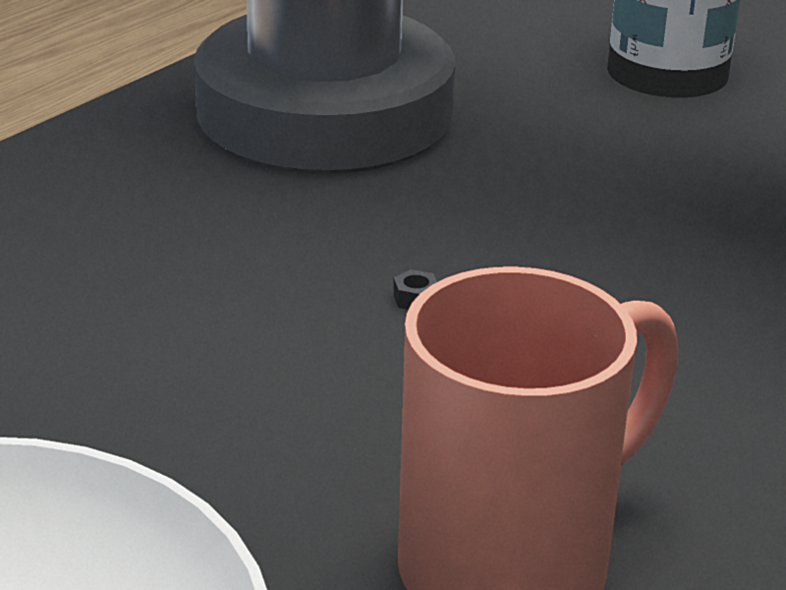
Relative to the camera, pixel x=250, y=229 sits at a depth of 663 mm.
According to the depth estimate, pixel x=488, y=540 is 446 mm from the camera.
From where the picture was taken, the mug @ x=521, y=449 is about 428 mm away.
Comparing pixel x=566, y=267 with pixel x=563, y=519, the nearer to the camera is pixel x=563, y=519.
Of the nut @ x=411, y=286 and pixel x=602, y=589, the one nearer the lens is pixel x=602, y=589.
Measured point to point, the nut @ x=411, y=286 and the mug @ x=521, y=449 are 202 mm apart.
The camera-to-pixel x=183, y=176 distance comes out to 701 mm.
